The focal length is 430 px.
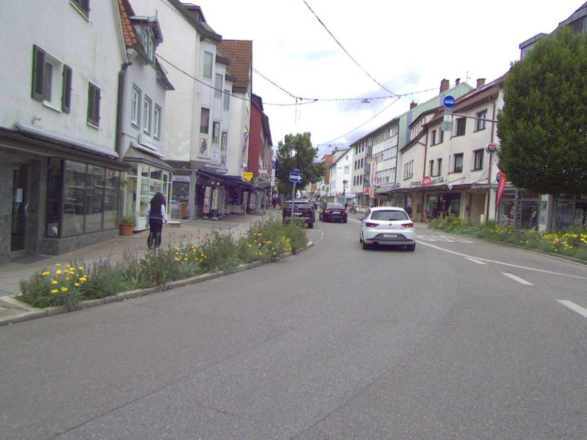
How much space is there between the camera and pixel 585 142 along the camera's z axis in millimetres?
17131

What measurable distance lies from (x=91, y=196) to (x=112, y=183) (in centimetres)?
91

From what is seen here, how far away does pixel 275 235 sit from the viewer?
1190 centimetres

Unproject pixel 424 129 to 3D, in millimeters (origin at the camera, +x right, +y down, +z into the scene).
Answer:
(12858, -8622, 43748)

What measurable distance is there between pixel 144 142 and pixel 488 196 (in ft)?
80.0

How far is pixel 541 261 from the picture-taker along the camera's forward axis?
12.3m

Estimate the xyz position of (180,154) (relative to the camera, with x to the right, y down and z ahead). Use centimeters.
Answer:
(-624, -346, 2347)

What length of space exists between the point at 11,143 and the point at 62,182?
2.20 meters

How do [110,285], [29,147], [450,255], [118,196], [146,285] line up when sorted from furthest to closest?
[118,196], [450,255], [29,147], [146,285], [110,285]

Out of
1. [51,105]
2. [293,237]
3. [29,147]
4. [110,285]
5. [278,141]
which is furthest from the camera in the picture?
[278,141]

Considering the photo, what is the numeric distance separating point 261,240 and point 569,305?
267 inches

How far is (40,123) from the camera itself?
977 cm

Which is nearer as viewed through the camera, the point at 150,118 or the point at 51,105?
the point at 51,105

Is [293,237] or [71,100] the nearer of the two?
[71,100]

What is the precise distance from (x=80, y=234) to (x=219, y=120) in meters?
18.3

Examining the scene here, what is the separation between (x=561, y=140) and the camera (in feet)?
56.4

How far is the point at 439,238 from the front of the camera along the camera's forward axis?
1883cm

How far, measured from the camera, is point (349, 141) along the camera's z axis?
80.0 m

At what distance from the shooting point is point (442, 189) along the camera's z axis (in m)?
38.7

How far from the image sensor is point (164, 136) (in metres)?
23.4

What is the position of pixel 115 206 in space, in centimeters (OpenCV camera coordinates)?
(-644, -47, 1522)

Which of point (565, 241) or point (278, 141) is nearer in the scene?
point (565, 241)

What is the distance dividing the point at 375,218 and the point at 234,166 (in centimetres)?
2320
